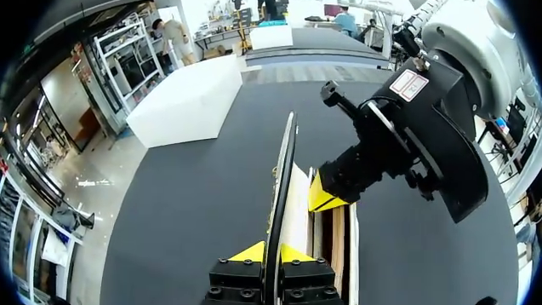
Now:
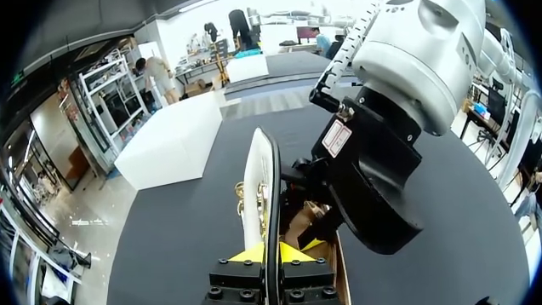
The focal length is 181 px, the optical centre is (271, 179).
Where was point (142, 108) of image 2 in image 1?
[158, 70]
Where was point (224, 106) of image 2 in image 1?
[244, 71]
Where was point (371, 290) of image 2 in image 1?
[377, 276]
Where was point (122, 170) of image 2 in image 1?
[133, 127]
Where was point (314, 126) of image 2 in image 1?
hidden
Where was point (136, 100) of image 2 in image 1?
[152, 62]
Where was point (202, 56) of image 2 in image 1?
[223, 23]
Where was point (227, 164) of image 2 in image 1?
[244, 127]
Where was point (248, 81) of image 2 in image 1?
[271, 49]
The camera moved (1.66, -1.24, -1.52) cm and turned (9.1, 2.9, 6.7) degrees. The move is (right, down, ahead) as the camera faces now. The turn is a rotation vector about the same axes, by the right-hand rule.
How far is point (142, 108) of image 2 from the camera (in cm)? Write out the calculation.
Match in image 1: (158, 70)
Lens distortion: too large to triangulate
Depth: about 291.3 cm
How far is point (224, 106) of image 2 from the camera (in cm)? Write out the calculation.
Match in image 1: (244, 71)
Lens distortion: too large to triangulate
Depth: about 90.6 cm
